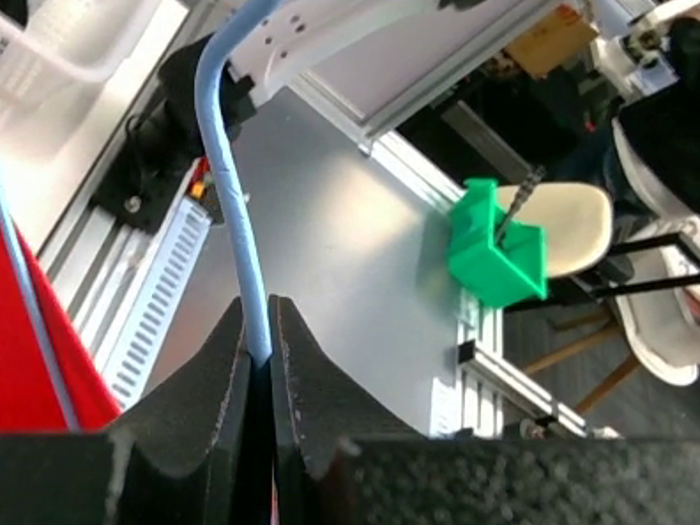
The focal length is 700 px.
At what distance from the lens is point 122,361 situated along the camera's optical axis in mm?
566

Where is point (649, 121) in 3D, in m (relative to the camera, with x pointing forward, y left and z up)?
(1.990, -0.819, 0.392)

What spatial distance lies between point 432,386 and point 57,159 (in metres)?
0.499

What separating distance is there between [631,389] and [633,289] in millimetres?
1155

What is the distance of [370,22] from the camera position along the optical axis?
0.594 metres

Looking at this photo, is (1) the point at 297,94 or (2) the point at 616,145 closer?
(1) the point at 297,94

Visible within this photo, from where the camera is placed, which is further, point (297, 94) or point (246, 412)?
point (297, 94)

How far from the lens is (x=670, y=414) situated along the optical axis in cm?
307.4

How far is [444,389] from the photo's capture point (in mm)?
862

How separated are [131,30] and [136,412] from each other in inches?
23.20

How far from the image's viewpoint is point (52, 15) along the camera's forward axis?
2.182 feet

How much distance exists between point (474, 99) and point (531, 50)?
79.6 centimetres

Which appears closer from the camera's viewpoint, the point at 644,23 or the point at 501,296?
the point at 501,296

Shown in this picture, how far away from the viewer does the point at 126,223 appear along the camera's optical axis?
0.627 m

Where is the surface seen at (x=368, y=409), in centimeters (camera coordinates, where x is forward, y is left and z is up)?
(8.6, -0.2, -1.8)

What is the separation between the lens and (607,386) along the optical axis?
2478mm

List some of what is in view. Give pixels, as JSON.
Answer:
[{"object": "hanger wire", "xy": [220, 145]}]

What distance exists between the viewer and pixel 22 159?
57.5cm
